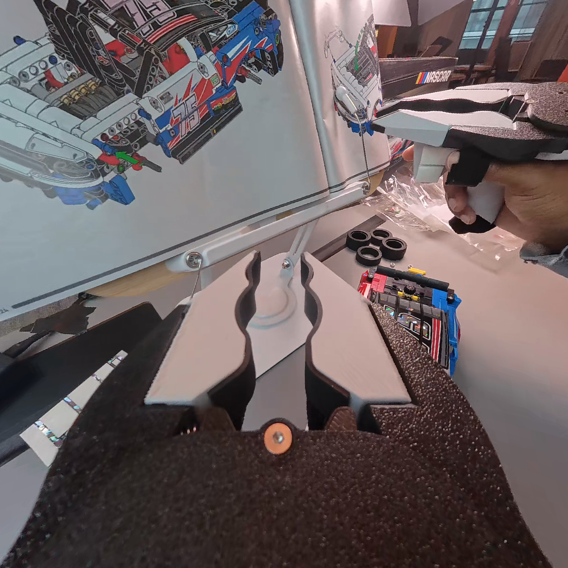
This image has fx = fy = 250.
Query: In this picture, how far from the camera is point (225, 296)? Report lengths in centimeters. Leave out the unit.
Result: 9.9
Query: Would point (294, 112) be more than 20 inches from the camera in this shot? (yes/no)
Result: No
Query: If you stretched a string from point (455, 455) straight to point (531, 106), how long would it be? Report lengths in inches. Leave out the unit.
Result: 10.1
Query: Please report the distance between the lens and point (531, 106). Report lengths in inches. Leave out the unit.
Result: 7.0
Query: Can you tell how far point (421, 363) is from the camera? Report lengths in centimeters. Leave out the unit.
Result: 7.3
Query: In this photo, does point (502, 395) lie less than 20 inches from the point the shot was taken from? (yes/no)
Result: Yes
